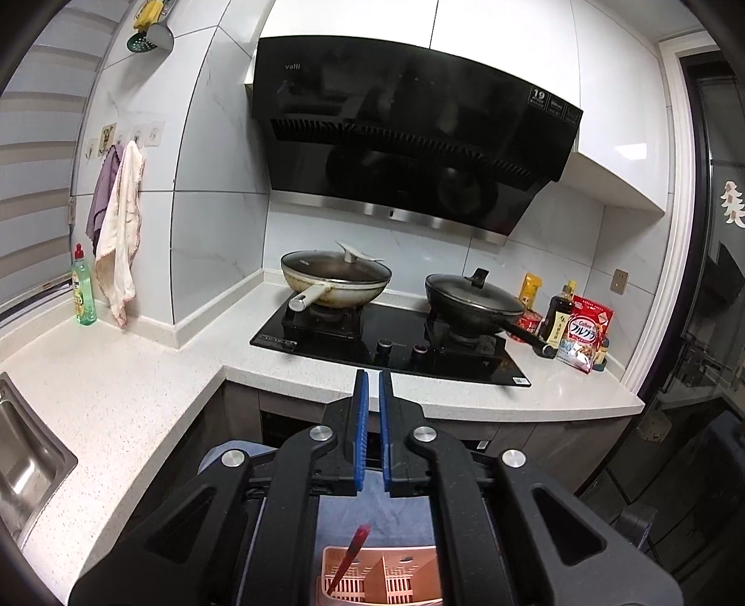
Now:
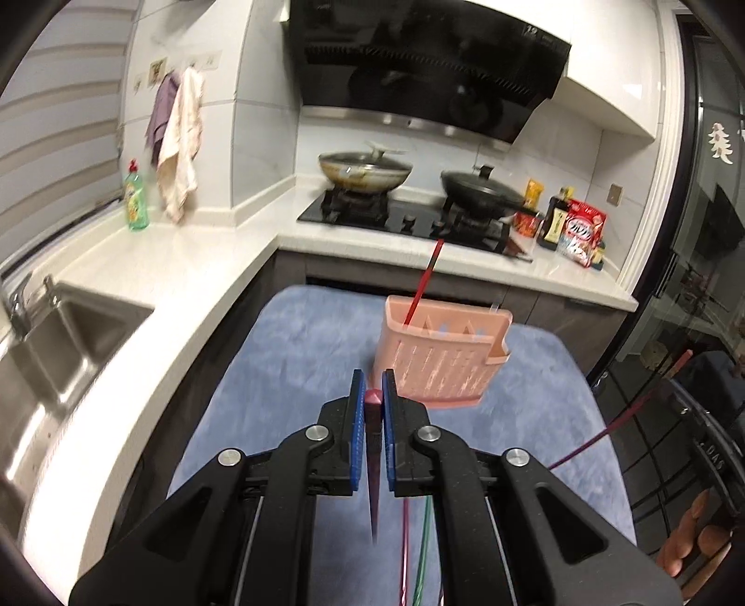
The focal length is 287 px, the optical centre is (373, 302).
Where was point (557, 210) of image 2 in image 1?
[559, 313]
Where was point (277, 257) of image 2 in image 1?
[226, 387]
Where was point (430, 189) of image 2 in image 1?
[413, 292]
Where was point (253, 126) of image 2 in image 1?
[203, 220]
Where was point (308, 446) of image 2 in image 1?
on the gripper
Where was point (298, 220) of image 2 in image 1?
[251, 344]
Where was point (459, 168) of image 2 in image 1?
[447, 270]
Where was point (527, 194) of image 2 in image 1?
[523, 292]
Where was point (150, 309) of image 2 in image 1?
[76, 457]
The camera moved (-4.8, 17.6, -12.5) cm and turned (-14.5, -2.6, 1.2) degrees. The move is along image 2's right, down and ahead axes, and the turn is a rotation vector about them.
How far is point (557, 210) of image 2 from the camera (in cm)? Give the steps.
Match in image 1: (559, 313)
Lens distortion: too large to triangulate
Depth: about 91.1 cm
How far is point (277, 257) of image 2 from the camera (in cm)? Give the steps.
Match in image 1: (226, 387)
Lens distortion: too large to triangulate
Depth: about 76.0 cm
